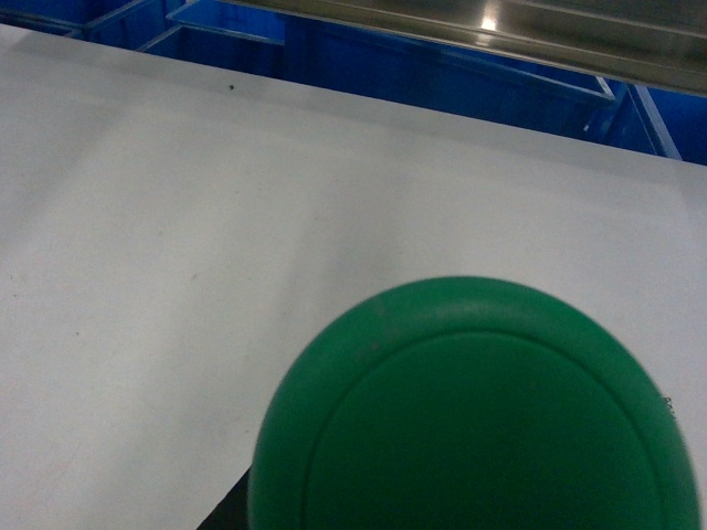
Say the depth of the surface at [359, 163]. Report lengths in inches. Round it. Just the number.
14
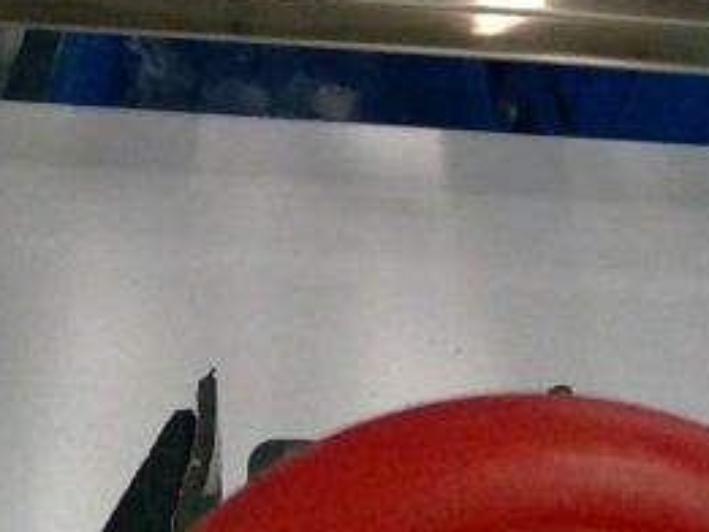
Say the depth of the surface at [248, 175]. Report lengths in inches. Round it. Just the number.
18
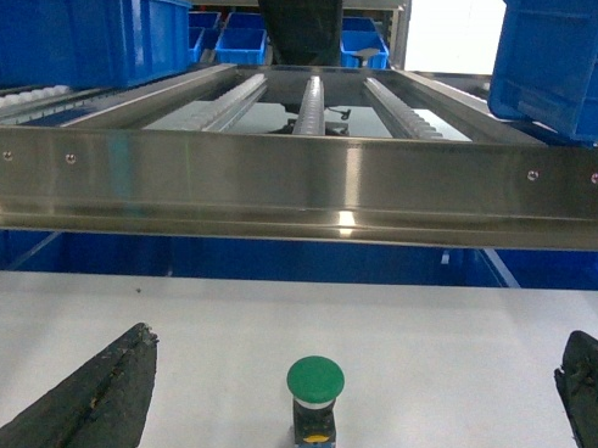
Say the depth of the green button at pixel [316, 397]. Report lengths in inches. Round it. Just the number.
12
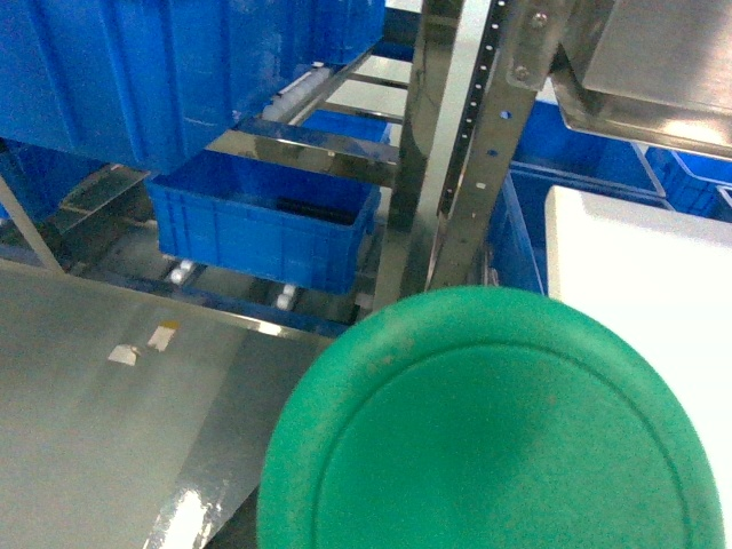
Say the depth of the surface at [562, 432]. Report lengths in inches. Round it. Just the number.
4
